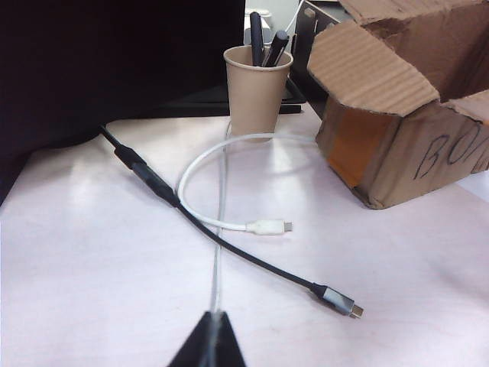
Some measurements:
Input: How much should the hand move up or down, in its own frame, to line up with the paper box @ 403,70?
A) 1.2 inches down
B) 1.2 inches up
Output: B)
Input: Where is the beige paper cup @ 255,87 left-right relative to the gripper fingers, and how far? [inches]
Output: 0.4 inches right
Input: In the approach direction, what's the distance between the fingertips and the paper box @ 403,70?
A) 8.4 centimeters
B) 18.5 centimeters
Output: B)
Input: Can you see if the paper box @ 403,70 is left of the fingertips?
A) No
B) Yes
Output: A)
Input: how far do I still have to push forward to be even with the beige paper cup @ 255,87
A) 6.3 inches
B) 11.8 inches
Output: B)
